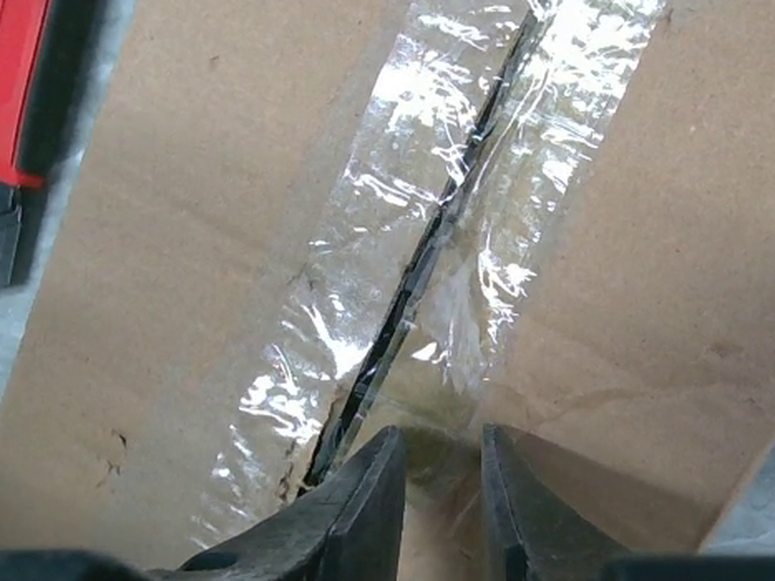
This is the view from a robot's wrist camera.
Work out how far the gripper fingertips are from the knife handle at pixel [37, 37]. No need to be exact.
22 cm
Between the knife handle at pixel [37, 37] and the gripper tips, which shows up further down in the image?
the gripper tips
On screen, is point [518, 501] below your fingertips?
yes
